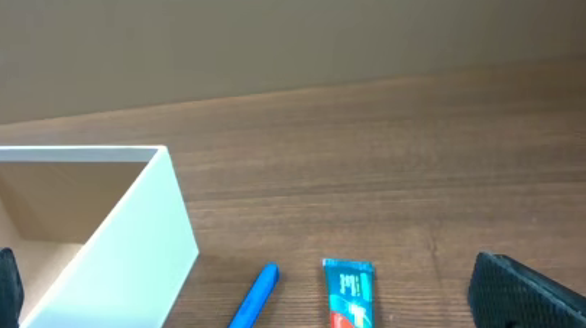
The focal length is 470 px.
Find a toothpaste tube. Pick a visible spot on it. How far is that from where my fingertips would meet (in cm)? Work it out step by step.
Where the fingertips would meet: pixel (256, 273), depth ≈ 9.5 cm
Toothpaste tube: pixel (350, 275), depth ≈ 31.7 cm
Ahead = object depth − fingertip depth = 31.7 − 9.5 = 22.2 cm
Right of the fingertips ≈ 6.3 cm
Down from the fingertips ≈ 8.4 cm
Total distance = √(ahead² + right² + down²) = √(22.2² + 6.3² + 8.4²) = 24.6 cm
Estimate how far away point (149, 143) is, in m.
0.563
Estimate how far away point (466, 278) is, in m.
0.310
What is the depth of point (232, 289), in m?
0.337
